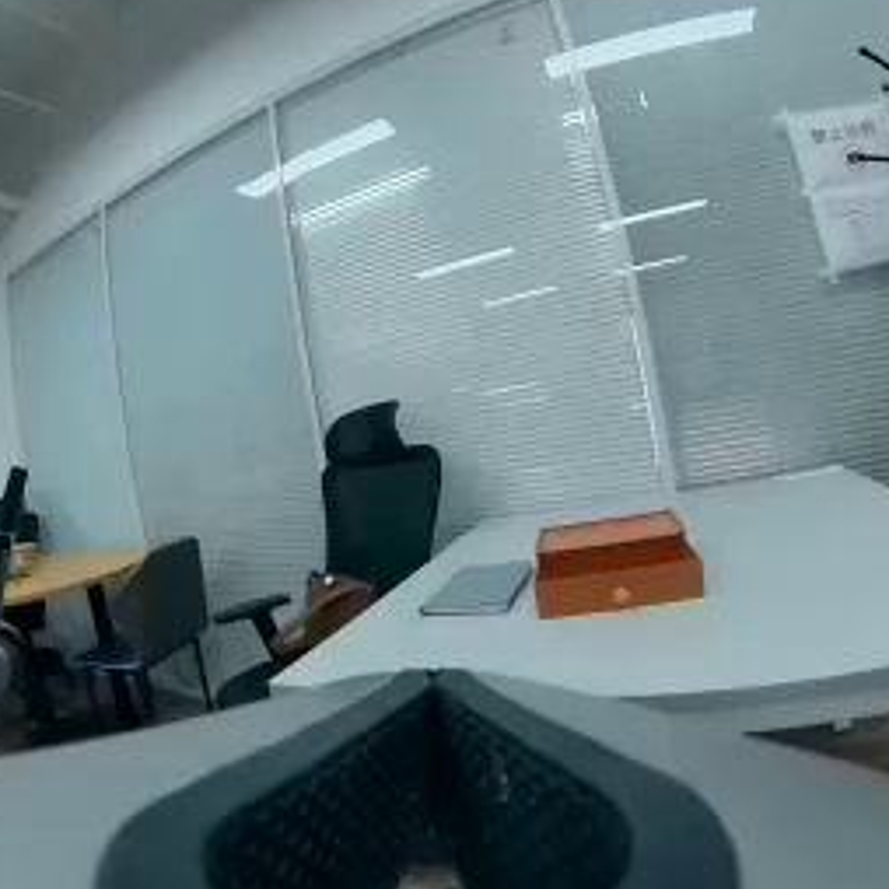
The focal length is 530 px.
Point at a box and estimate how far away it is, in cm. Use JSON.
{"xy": [582, 586], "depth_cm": 70.8}
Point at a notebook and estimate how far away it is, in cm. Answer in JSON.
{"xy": [488, 586], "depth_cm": 89.7}
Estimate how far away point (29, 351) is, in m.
2.617
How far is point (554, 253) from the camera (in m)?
1.492
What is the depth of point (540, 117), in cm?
148.9
